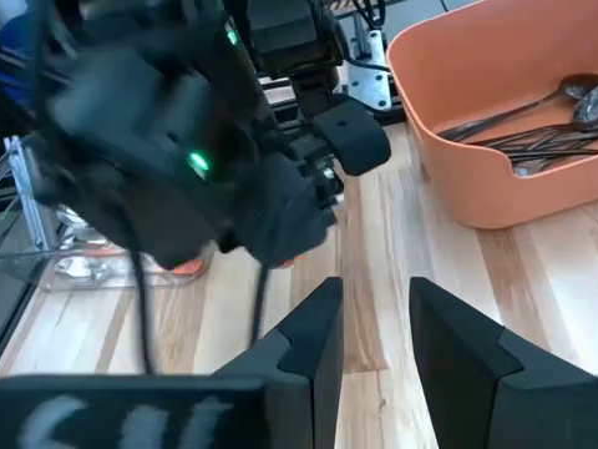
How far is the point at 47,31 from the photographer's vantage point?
0.177 meters

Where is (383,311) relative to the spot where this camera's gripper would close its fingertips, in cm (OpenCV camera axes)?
(5.0, 5.4, 22.7)

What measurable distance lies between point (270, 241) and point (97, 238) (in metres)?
0.363

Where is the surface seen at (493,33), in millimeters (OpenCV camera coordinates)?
(194, -190, 382)

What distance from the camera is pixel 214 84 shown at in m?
0.204

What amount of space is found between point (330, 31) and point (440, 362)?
381 millimetres

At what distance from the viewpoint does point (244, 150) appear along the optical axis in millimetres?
223

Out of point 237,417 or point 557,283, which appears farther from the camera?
point 557,283

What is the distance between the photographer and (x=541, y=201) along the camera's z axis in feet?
1.002

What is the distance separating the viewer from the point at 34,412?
0.036 metres

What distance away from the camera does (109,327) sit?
16.80 inches

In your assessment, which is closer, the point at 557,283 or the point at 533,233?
the point at 557,283

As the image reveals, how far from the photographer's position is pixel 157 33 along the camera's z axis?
0.570ft

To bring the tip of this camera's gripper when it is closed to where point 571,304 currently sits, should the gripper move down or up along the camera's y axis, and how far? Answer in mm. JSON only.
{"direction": "down", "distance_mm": 42}

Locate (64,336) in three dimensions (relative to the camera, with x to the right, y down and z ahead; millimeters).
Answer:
(-242, 116, 441)

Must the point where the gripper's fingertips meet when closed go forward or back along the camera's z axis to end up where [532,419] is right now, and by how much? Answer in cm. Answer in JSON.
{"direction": "back", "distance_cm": 6.0}

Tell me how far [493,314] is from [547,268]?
6.0 centimetres

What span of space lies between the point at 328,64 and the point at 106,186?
0.319 m

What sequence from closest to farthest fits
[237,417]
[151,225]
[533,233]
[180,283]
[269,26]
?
[237,417] → [151,225] → [533,233] → [269,26] → [180,283]

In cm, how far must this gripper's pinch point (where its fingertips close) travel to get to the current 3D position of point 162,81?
13.0

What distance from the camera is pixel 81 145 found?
0.151 m

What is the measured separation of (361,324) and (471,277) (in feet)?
0.328

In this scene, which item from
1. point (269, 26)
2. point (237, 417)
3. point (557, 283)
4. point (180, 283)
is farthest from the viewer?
point (180, 283)

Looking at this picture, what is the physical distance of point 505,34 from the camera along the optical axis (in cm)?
38.3

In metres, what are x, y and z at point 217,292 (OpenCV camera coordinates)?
(-0.079, 0.067, 0.408)

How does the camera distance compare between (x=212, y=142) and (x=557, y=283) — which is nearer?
(x=212, y=142)

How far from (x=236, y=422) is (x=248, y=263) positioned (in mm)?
386
